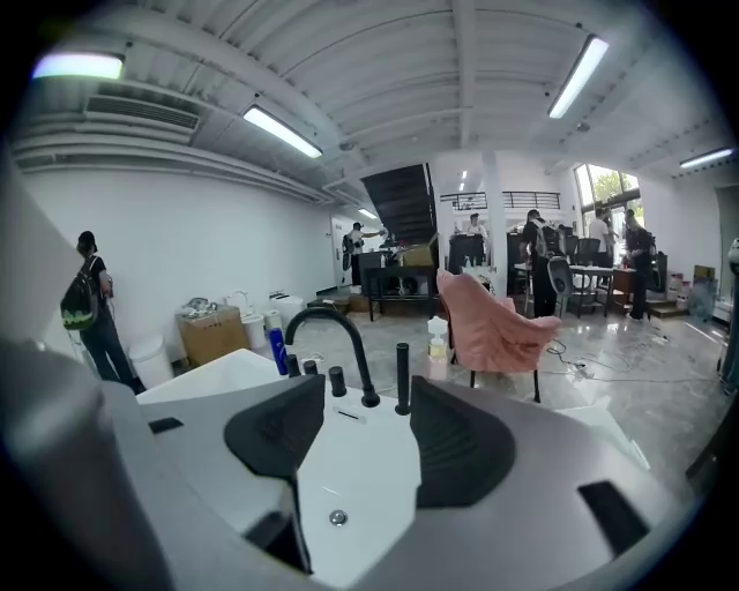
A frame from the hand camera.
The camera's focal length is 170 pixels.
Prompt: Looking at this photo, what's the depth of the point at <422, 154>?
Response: about 92.7 inches

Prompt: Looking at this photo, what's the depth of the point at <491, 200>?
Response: about 84.6 inches

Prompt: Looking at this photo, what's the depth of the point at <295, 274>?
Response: about 138.3 inches

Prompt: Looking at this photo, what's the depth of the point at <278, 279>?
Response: about 123.1 inches

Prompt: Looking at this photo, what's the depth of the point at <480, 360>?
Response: about 34.2 inches

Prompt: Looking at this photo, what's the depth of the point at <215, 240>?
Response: about 80.2 inches

